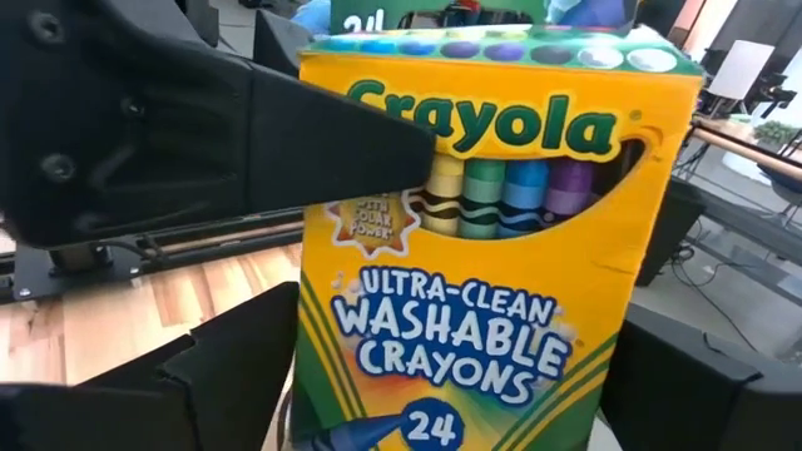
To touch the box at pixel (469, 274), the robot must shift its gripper 0 in right, 1 in up and 1 in back.
